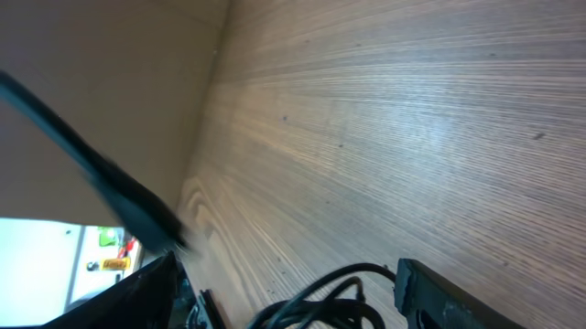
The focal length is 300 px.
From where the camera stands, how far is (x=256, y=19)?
0.682m

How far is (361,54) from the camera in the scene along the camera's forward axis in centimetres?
37.9

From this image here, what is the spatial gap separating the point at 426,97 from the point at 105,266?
2367mm

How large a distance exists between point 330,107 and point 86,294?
7.933 ft

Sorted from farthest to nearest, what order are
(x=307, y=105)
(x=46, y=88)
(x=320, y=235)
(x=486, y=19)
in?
(x=46, y=88)
(x=307, y=105)
(x=320, y=235)
(x=486, y=19)

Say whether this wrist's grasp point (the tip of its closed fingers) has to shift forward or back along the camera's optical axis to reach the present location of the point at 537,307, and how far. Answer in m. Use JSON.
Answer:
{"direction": "forward", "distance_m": 0.104}

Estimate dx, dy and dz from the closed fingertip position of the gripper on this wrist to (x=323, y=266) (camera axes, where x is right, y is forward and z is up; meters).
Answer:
(0.042, 0.278, -0.094)

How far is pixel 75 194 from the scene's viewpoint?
0.821 m

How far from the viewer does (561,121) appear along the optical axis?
0.204m

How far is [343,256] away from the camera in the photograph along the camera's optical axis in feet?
1.141

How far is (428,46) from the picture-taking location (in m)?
0.300

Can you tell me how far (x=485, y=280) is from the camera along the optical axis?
225mm

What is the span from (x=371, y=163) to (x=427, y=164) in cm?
6.8

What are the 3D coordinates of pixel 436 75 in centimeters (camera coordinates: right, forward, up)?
(14.3, 28.8, 8.6)

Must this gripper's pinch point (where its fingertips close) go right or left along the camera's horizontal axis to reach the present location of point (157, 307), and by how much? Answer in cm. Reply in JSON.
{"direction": "left", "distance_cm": 3.7}

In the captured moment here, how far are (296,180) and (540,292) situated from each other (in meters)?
0.305

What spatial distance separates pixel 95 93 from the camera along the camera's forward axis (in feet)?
2.555

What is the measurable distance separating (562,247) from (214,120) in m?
0.741

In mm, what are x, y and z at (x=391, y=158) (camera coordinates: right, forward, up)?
(108, 315, 6)

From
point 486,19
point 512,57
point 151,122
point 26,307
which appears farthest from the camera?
point 26,307

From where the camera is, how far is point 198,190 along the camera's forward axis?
824 millimetres

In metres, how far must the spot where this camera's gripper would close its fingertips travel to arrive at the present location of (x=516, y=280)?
0.205

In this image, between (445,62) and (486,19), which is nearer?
(486,19)

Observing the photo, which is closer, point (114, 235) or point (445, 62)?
point (445, 62)

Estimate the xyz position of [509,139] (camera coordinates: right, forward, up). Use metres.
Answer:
(0.170, 0.228, 0.019)

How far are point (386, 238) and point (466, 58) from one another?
18.5 cm

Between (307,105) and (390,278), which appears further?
(307,105)
